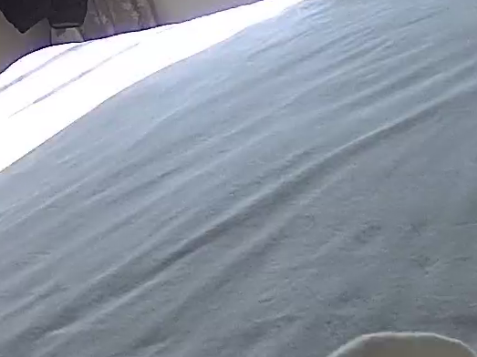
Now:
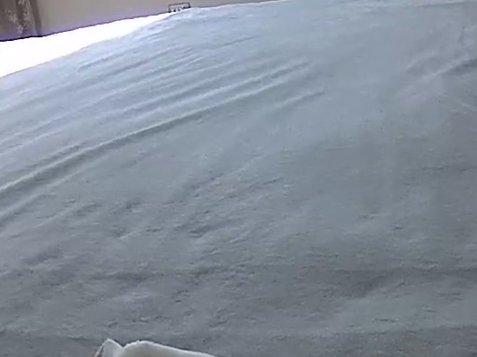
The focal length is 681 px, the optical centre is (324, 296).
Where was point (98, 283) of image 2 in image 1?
[433, 330]
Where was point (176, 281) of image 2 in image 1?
out of view
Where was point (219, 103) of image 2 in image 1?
[446, 95]
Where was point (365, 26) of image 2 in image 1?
out of view
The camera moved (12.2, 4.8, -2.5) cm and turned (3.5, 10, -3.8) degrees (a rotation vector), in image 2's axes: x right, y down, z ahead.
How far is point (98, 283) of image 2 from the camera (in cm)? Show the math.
Match in image 1: (433, 330)
Lens distortion: too large to triangulate
Estimated depth ~ 37.4 cm
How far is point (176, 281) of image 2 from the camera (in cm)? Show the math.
Match in image 1: out of view, so can't triangulate
Estimated depth ~ 36.6 cm
